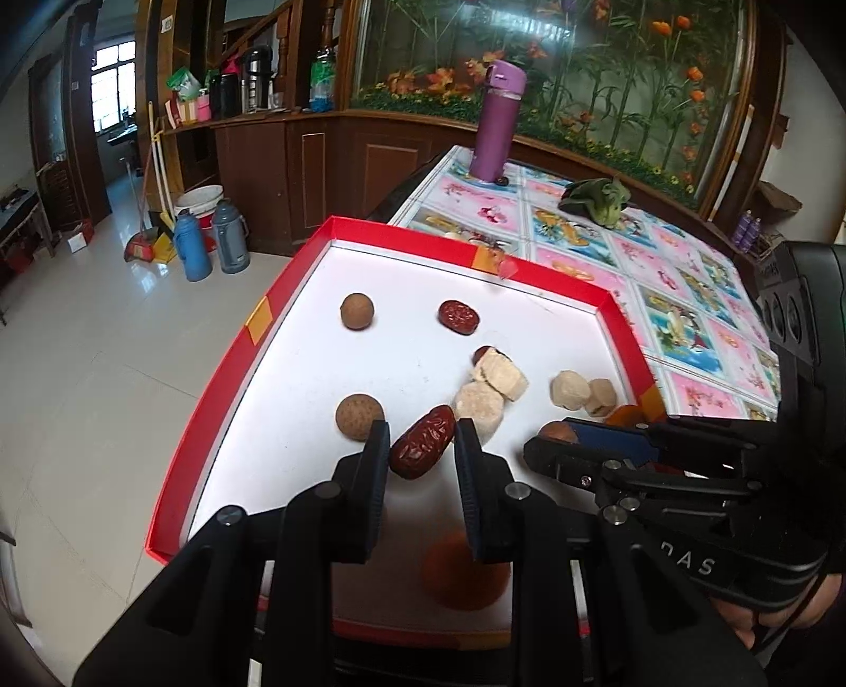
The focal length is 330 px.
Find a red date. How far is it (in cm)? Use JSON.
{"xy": [421, 447], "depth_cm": 10.7}
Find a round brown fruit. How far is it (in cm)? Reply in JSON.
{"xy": [357, 411], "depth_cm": 13.8}
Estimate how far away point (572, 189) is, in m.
0.428
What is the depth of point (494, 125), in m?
0.418
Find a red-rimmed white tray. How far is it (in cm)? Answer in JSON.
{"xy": [259, 437], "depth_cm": 13.9}
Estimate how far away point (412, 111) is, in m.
1.060
